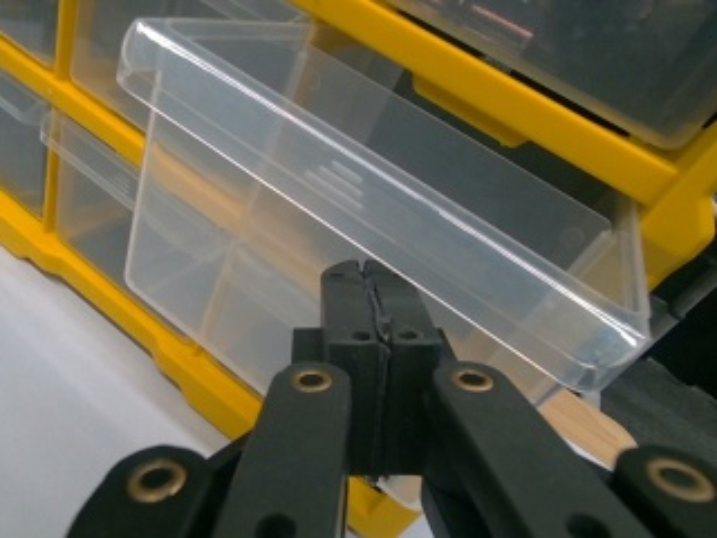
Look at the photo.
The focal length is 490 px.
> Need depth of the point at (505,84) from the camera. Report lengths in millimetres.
146
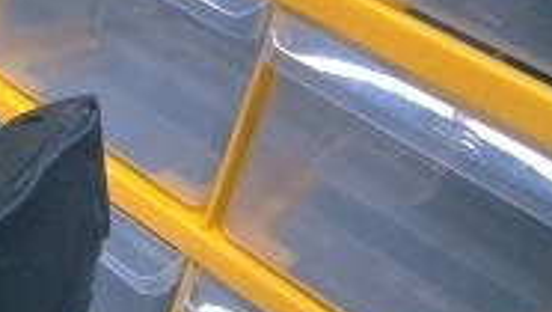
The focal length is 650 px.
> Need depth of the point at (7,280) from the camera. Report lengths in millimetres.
73
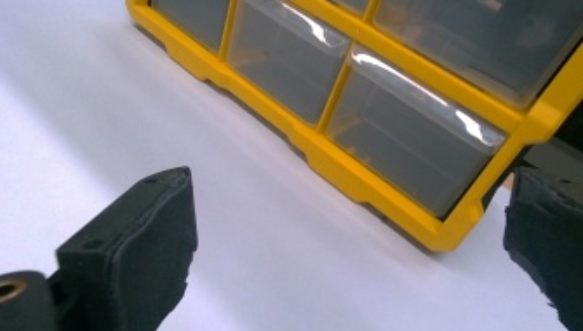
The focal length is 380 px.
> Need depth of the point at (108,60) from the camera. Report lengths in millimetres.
347
